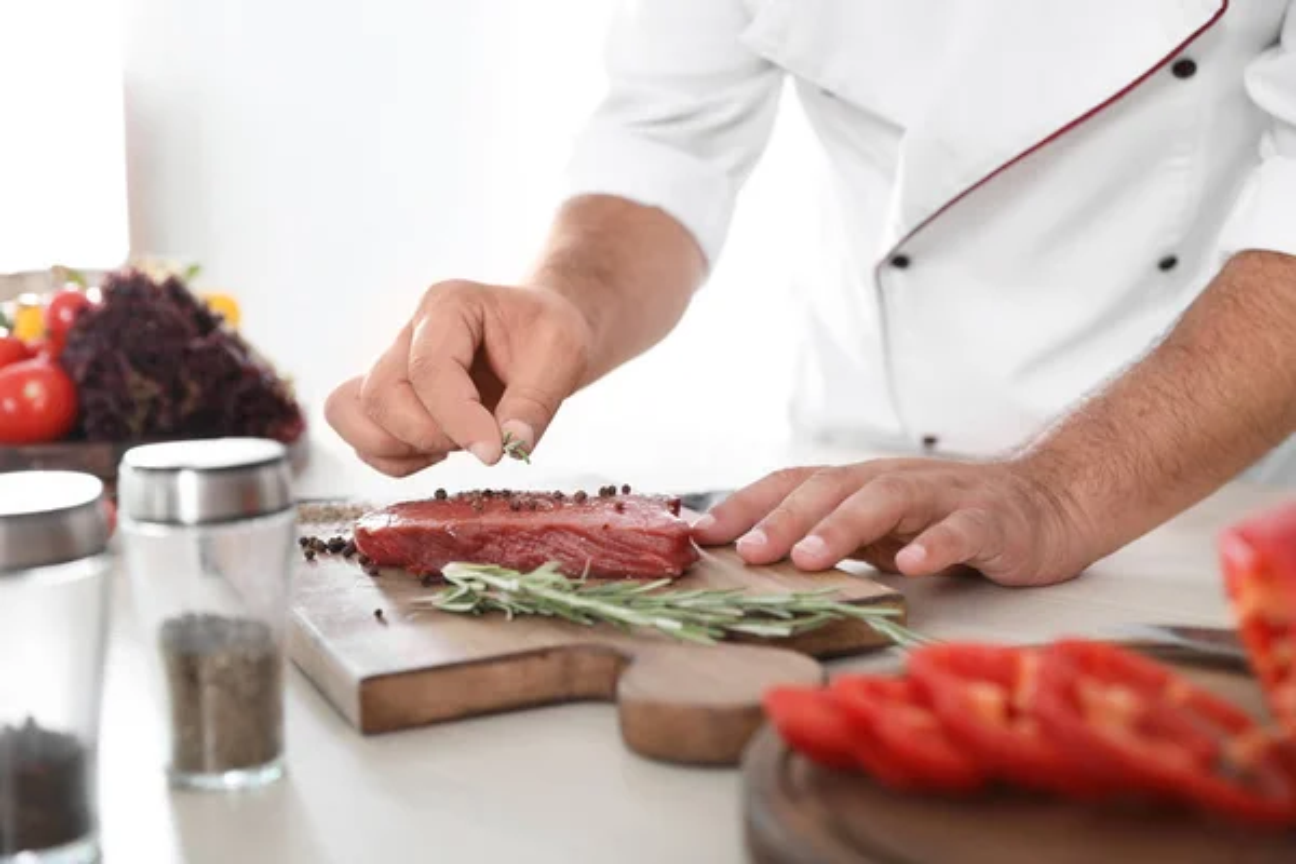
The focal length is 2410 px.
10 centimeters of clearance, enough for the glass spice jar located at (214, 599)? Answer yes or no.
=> Yes.
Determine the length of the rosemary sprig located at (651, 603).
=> Around 20.6 centimeters.
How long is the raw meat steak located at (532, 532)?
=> Around 14.8 centimeters.
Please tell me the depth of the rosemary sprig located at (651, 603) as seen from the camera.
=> Around 98.0 centimeters.
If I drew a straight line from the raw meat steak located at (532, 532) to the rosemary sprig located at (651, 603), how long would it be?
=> Around 9.5 centimeters.
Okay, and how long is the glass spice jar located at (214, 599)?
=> Around 11.9 centimeters.
